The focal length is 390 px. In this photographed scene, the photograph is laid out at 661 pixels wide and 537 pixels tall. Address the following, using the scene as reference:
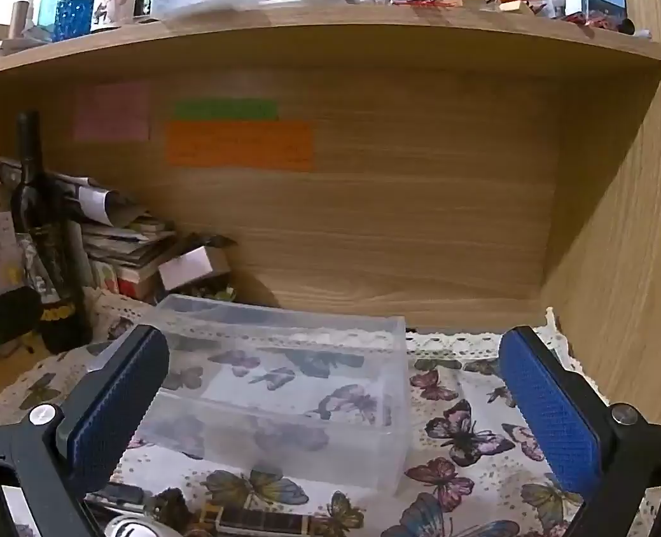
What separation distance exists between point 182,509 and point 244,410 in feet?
0.326

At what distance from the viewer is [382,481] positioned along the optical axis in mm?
268

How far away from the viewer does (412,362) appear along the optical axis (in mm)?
438

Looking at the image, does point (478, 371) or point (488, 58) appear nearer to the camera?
point (488, 58)

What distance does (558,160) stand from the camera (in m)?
0.429

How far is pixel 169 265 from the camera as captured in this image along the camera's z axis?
1.522 feet

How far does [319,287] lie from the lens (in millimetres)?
532

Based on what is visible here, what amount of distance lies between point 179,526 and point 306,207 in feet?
1.277

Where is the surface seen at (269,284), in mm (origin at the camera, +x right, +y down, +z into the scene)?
(-84, 22, 539)

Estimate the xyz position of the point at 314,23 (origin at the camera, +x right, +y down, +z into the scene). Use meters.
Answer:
(-0.011, -0.162, 0.226)

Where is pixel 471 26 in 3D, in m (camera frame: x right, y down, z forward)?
(0.095, -0.158, 0.213)

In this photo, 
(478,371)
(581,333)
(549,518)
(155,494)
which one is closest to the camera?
(549,518)

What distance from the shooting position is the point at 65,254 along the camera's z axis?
0.385m

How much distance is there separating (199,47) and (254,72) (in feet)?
0.536

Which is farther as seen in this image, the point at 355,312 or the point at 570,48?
the point at 355,312

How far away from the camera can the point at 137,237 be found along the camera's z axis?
430mm

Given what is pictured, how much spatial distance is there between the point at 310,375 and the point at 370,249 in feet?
0.595

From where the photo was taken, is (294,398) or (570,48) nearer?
(570,48)

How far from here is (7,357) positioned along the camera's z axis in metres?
0.371

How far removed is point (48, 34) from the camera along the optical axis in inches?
11.06

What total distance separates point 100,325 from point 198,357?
0.498 feet

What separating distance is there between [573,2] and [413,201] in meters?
0.304

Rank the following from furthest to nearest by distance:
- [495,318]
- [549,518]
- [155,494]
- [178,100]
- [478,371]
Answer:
1. [495,318]
2. [178,100]
3. [478,371]
4. [155,494]
5. [549,518]
